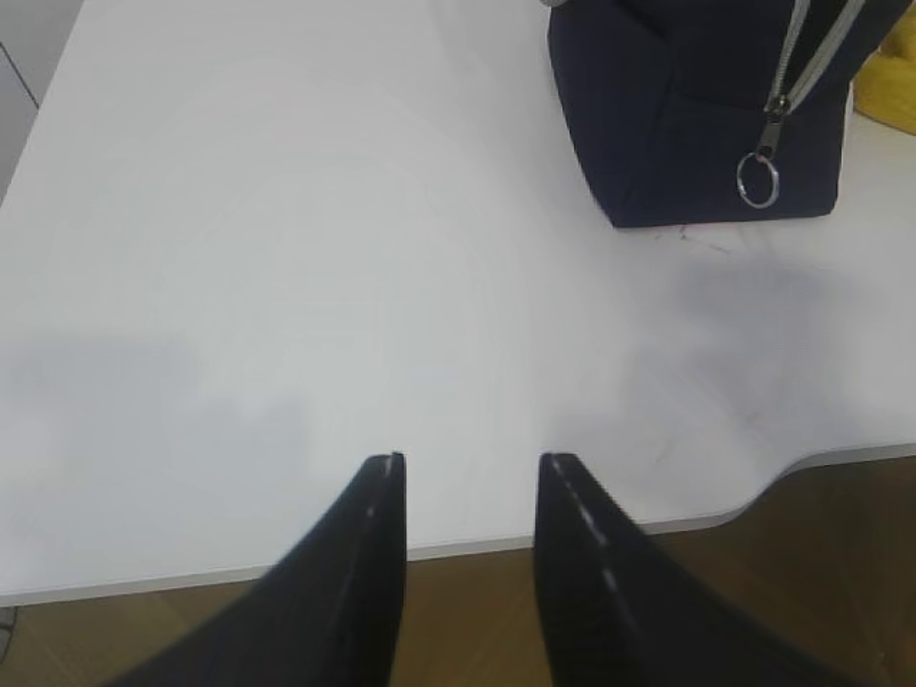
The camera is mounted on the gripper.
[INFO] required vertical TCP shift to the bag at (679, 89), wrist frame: Up by 56 mm
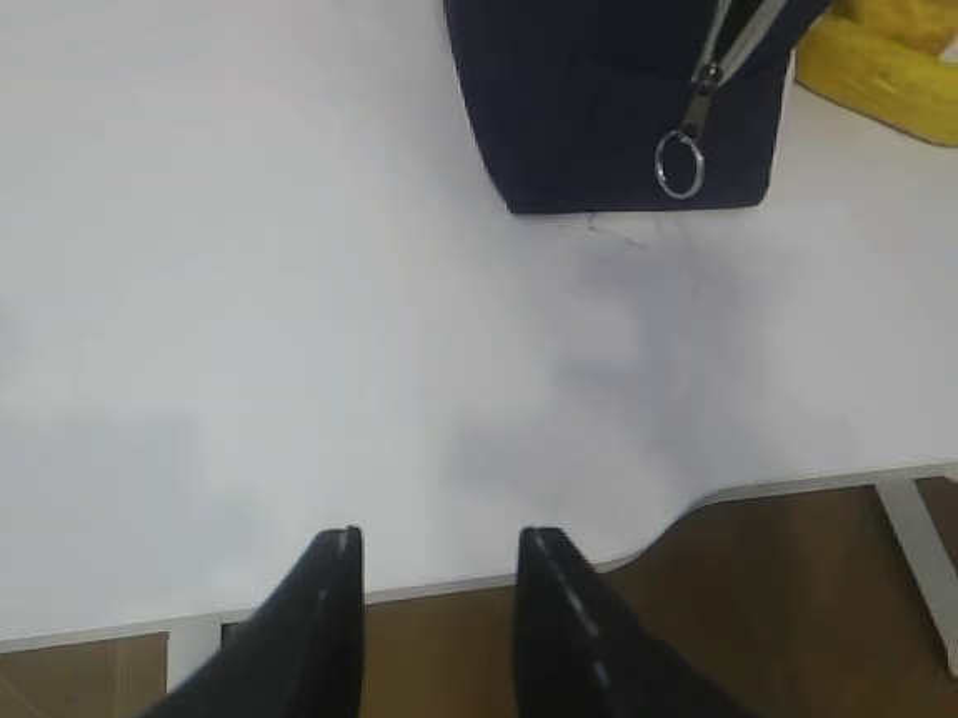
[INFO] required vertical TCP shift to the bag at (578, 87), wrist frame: Up by 63 mm
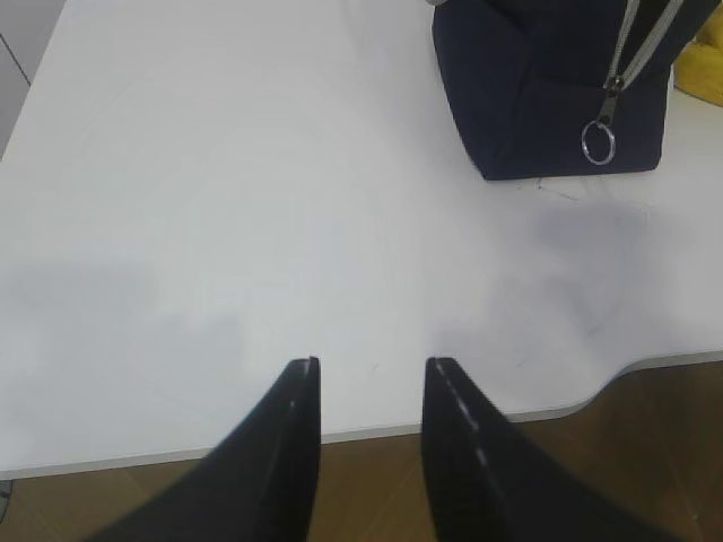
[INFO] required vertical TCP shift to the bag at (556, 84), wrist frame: Up by 47 mm
